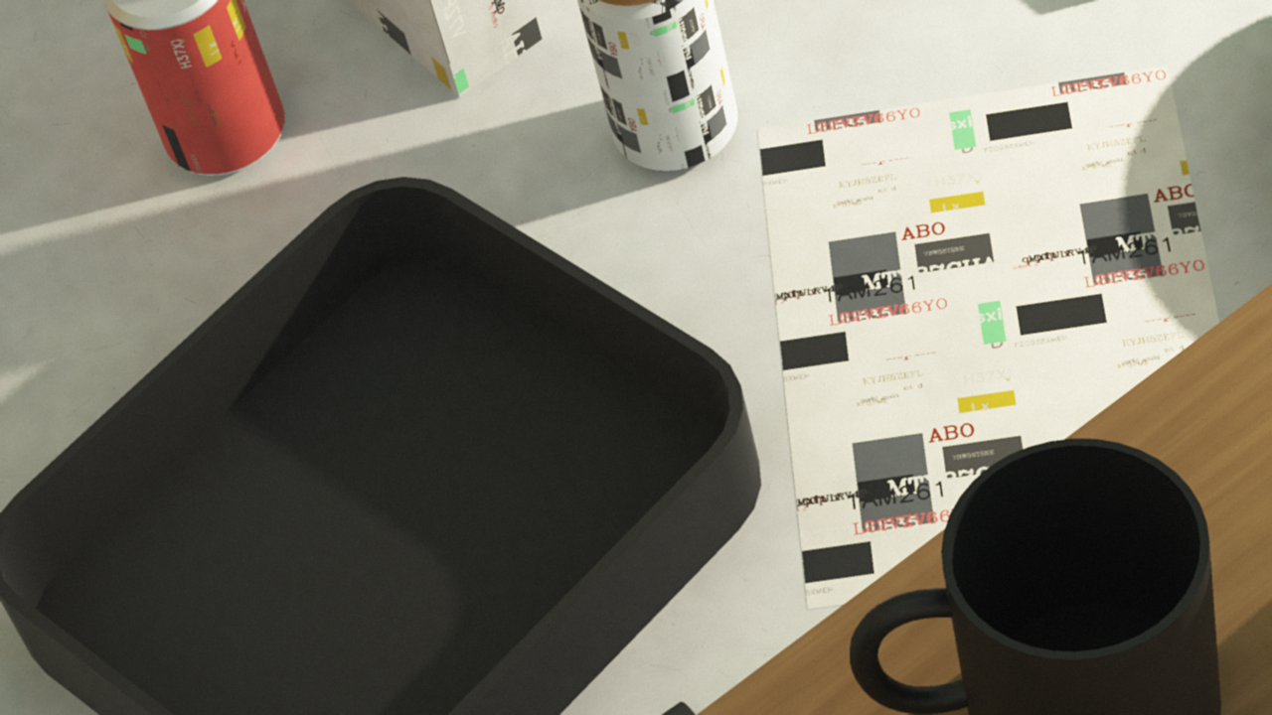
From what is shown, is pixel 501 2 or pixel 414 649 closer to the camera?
pixel 414 649

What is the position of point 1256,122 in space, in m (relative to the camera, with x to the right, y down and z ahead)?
(0.309, -0.117, 1.773)

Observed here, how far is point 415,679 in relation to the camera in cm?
165.2

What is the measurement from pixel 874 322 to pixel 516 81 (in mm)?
259

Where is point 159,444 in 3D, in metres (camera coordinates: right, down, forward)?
(-0.232, 0.042, 1.738)

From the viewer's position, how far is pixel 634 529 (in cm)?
161.1

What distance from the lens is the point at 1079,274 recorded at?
1734 millimetres

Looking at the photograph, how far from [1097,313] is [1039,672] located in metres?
0.577

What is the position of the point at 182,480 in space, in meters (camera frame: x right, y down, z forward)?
(-0.222, 0.060, 1.746)

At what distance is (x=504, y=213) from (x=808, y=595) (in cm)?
29.2

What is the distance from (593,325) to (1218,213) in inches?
12.22

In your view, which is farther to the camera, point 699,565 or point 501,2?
point 501,2

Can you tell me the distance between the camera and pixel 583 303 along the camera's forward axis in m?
1.721

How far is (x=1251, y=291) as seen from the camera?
171.1 centimetres

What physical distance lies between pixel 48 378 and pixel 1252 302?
0.697 metres

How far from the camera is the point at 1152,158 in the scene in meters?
1.770

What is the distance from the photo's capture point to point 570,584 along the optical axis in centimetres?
167.0

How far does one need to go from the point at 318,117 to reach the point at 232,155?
0.183 feet

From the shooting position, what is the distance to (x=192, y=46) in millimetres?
1787

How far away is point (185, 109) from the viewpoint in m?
1.823
